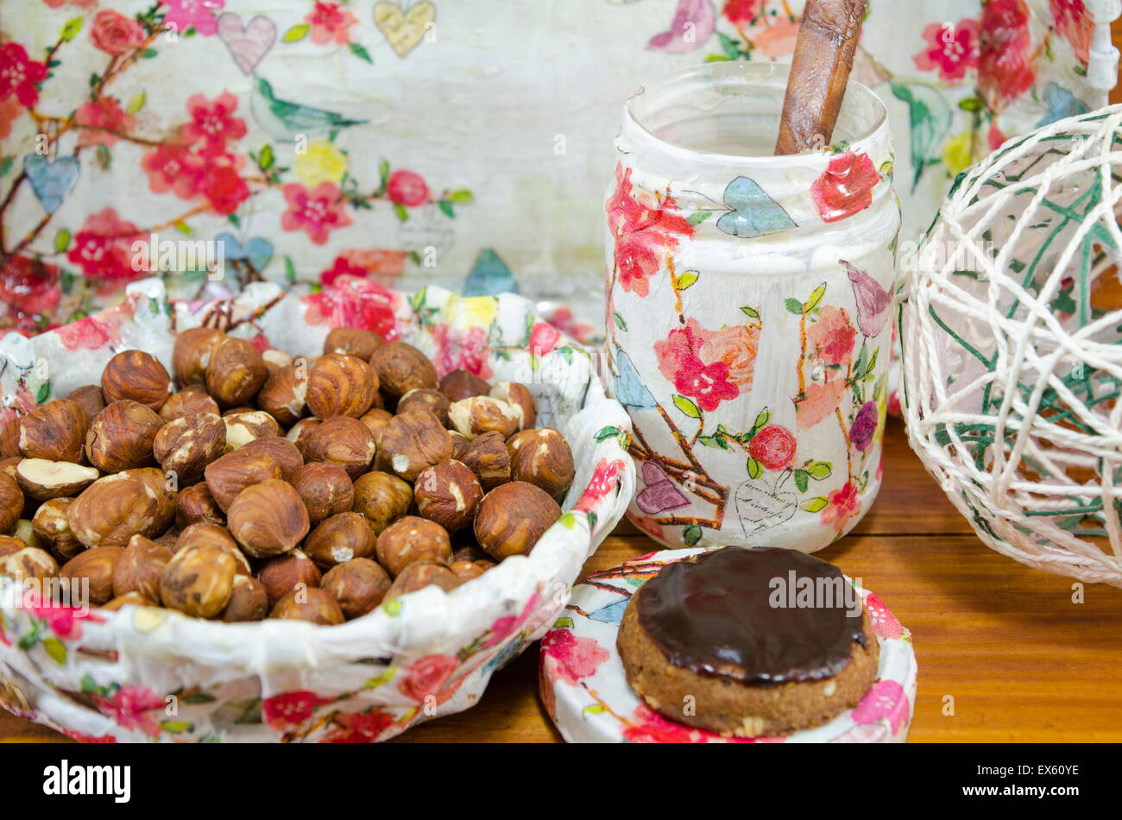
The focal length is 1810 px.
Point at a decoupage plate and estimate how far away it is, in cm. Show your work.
Position in the image: (631, 719)
Endpoints: (543, 655), (913, 692)
Apparent size = sqrt((913 - 543)^2 + (692 - 655)^2) = 372 px
True size: about 8.5 cm
Distance = focal length * true size / apparent size = 1810 * 8.5 / 372 = 41.4 cm
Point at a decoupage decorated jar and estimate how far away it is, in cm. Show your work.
Position in the image: (750, 311)
Endpoints: (740, 62), (759, 543)
Apparent size = sqrt((759 - 740)^2 + (543 - 62)^2) = 481 px
True size: about 11.9 cm
Distance = focal length * true size / apparent size = 1810 * 11.9 / 481 = 44.8 cm
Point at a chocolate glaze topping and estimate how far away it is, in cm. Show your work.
Position in the image: (746, 616)
Endpoints: (636, 602), (863, 629)
Apparent size = sqrt((863 - 636)^2 + (629 - 602)^2) = 229 px
True size: about 5.1 cm
Distance = focal length * true size / apparent size = 1810 * 5.1 / 229 = 40.3 cm
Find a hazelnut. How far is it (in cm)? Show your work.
Position in the image: (113, 512)
Endpoints: (68, 521), (157, 501)
Apparent size = sqrt((157 - 68)^2 + (521 - 501)^2) = 91 px
True size: about 2.1 cm
Distance = focal length * true size / apparent size = 1810 * 2.1 / 91 = 41.8 cm
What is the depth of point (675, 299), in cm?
44.1
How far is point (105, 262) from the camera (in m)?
0.538
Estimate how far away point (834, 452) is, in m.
0.459
